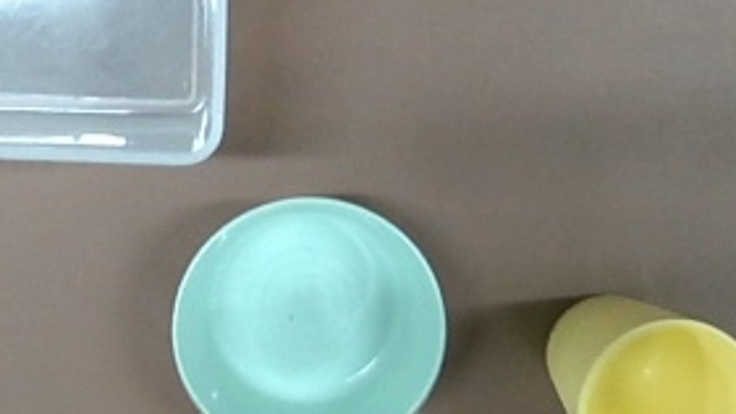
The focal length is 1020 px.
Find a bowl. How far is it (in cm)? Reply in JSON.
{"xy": [310, 328], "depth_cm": 48.8}
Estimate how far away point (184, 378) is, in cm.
45.2
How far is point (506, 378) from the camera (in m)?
0.493
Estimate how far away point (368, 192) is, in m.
0.477
